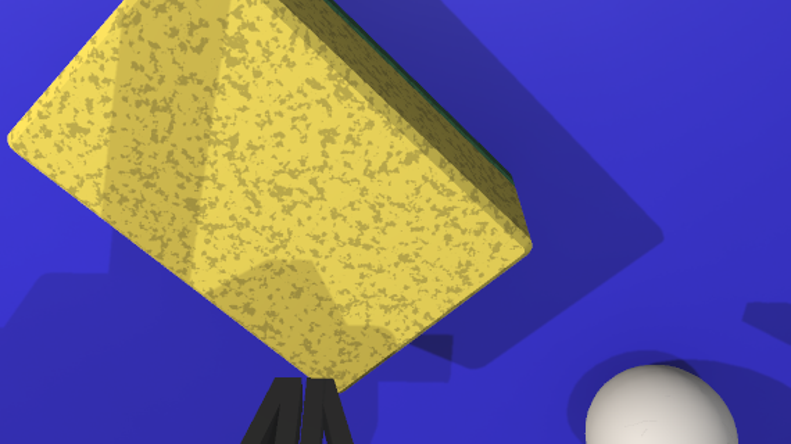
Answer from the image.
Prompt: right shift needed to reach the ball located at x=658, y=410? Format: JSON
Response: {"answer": true}

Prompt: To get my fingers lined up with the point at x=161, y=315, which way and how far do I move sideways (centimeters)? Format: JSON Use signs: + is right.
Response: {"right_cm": -5.0}

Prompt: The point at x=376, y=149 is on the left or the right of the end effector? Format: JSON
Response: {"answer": "right"}

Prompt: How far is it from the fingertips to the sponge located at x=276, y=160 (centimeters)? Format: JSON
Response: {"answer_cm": 5.9}

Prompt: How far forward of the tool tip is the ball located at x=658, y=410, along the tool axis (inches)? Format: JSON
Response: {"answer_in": 2.4}

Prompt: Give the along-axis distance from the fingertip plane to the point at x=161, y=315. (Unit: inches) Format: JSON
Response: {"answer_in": 3.6}

